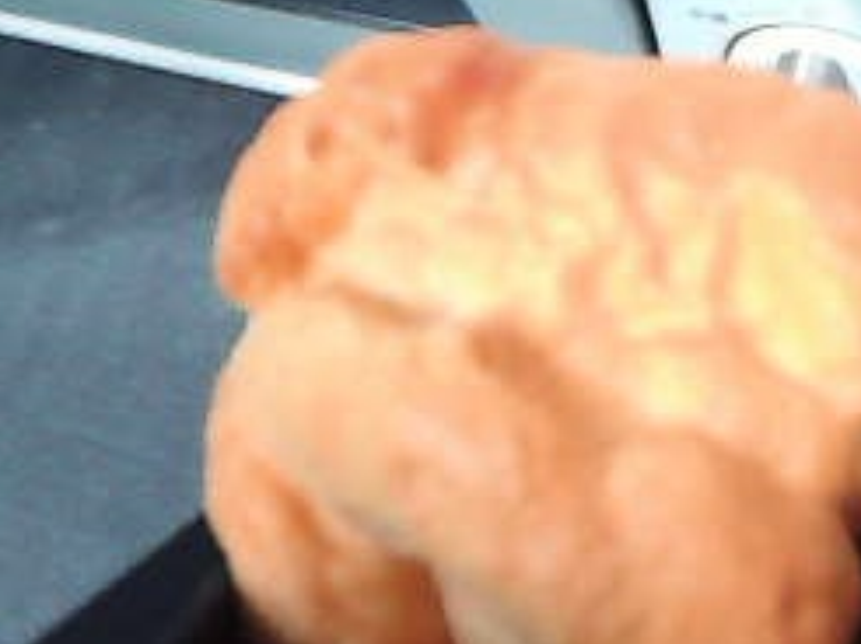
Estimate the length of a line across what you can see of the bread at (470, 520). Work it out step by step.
Physical span: about 4.0 cm
Endpoints: (209, 508), (859, 540)
Span in the image = sqrt((859 - 209)^2 + (540 - 508)^2) = 651 px
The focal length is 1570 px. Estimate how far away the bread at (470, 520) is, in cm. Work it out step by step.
Depth = focal length * physical span / span in the image = 1570 * 4.0 / 651 = 9.6 cm
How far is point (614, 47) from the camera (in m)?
0.300
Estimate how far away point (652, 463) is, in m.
0.089
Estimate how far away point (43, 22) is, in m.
0.401
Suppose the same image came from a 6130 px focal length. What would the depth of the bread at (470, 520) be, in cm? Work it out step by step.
Depth = focal length * physical span / span in the image = 6130 * 4.0 / 651 = 37.7 cm
